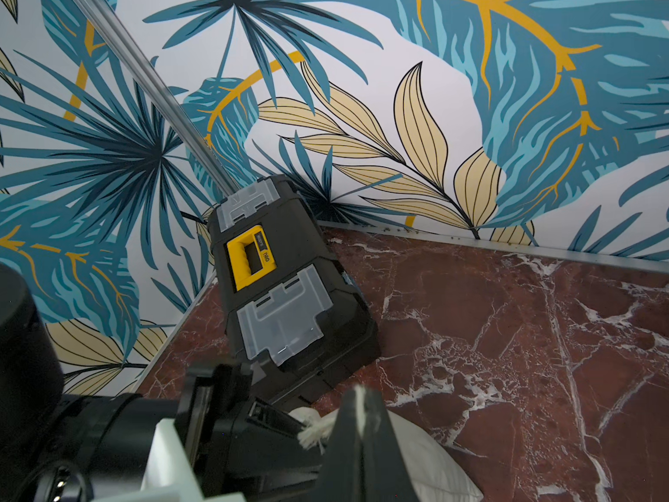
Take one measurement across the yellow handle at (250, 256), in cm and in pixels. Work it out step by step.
Physical size ≈ 7.4 cm
Opposite edges: (230, 264), (269, 249)
Apparent size = sqrt((269 - 230)^2 + (264 - 249)^2) = 42 px
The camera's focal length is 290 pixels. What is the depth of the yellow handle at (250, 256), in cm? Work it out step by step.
Depth = focal length * physical size / apparent size = 290 * 7.4 / 42 = 51.1 cm
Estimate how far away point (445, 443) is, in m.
0.427
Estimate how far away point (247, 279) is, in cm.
47.5
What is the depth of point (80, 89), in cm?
54.2
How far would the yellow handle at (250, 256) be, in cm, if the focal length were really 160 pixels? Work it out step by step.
Depth = focal length * physical size / apparent size = 160 * 7.4 / 42 = 28.2 cm
